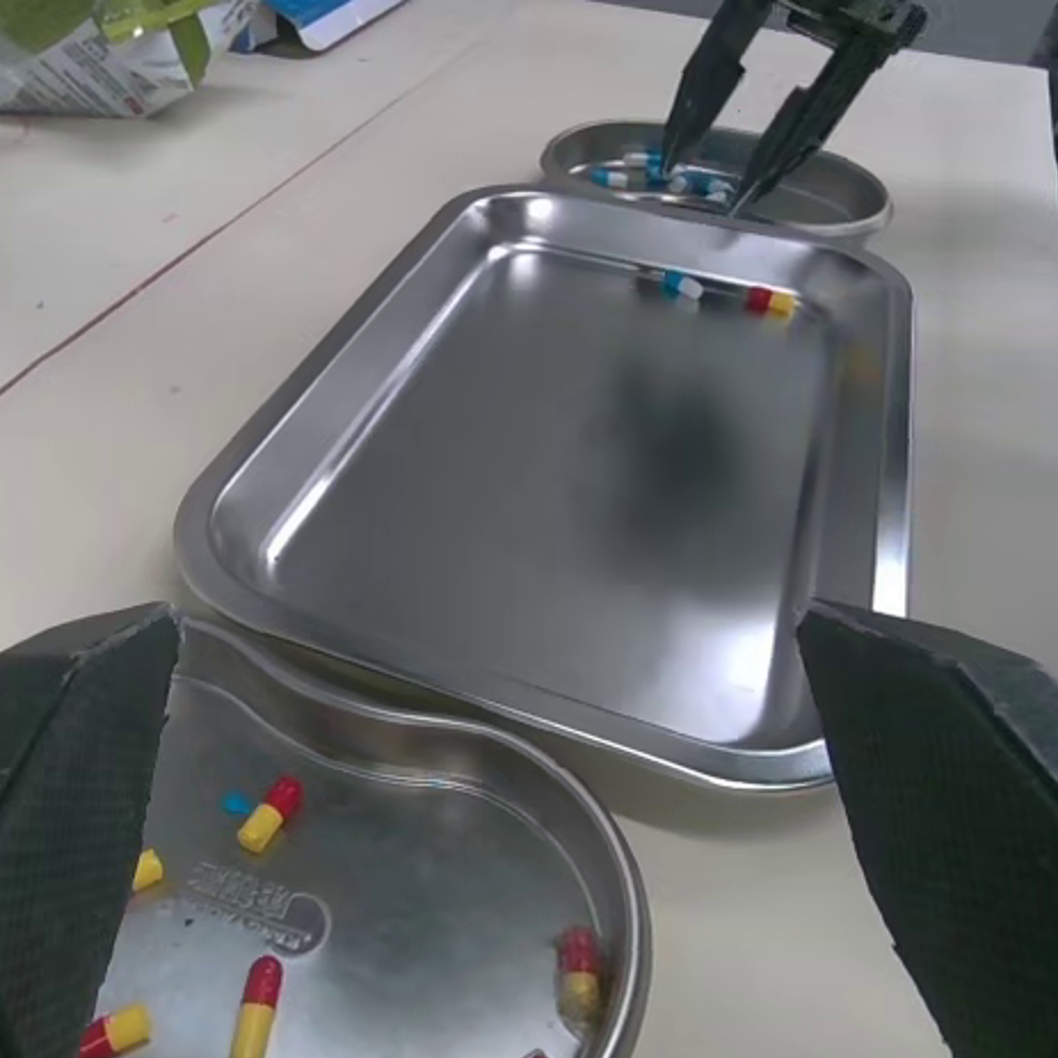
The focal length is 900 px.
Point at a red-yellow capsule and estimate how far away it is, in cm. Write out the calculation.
Location: (279, 805)
Endpoints: (247, 847), (298, 782)
Size in pixels = √((298 − 247)² + (847 − 782)²) = 83 px
Actual size ≈ 2.0 cm
Distance = focal length × actual size / size in pixels = 900 × 2.0 / 83 = 21.7 cm
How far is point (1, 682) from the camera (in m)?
0.073
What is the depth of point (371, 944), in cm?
20.5
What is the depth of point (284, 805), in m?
0.225
